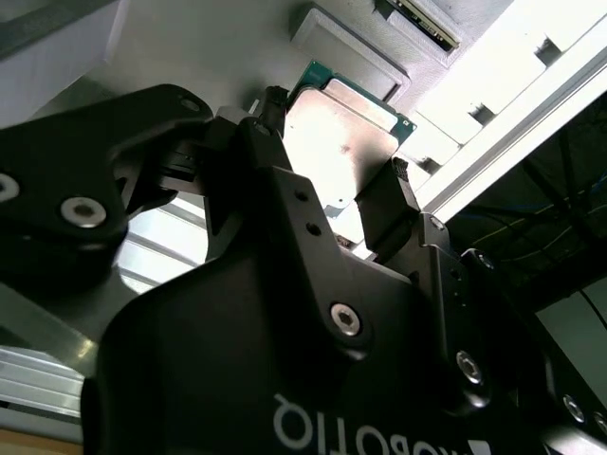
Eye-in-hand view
> how far is the spot at 547,429 from the cpu at 350,122 in real life
[A] 4.2 inches [B] 2.5 inches
[A] 4.2 inches
> how far is the spot at 221,323 from the spot at 338,294 in real life
0.9 inches
> how far is the spot at 148,241 from the spot at 59,345 in real life
[A] 8.6 inches [B] 18.8 inches [C] 12.7 inches [D] 27.9 inches
[A] 8.6 inches
> how far is the spot at 317,46 from the spot at 27,227 in real life
[A] 11.3 inches [B] 4.1 inches [C] 8.0 inches [D] 5.7 inches
[D] 5.7 inches
> Which one is more distant from the lens: the spot at 148,241 or the cpu at 350,122?
[A] the cpu at 350,122 [B] the spot at 148,241
[B] the spot at 148,241
> What's the camera depth reading for the spot at 59,345?
[A] 2.4 inches [B] 5.2 inches
[A] 2.4 inches
